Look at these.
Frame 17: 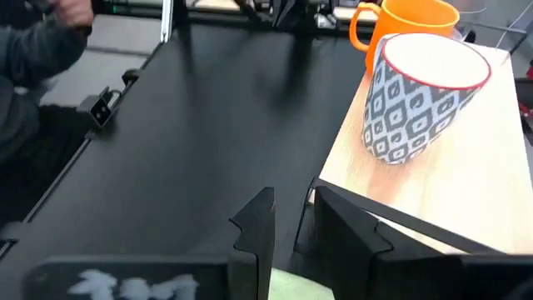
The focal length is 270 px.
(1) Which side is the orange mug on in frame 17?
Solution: right
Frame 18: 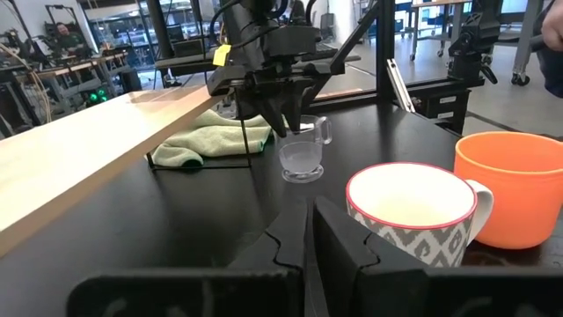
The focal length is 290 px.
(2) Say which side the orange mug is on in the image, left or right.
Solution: right
